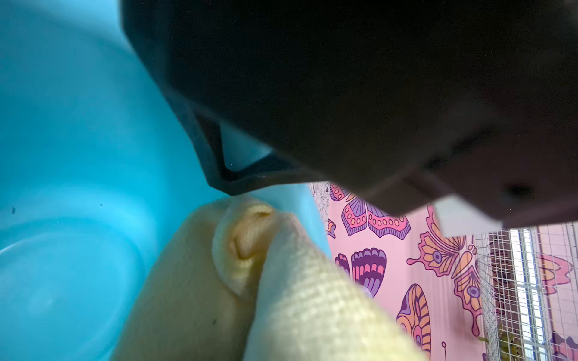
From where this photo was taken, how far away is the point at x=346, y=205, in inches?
24.7 in.

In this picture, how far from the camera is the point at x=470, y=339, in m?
0.427 m.

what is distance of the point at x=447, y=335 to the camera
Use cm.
44.7 cm.

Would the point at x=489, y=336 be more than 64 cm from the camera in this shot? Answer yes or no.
No.

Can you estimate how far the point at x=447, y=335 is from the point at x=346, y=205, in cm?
34.7 cm.

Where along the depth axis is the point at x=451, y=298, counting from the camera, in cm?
45.6 cm.

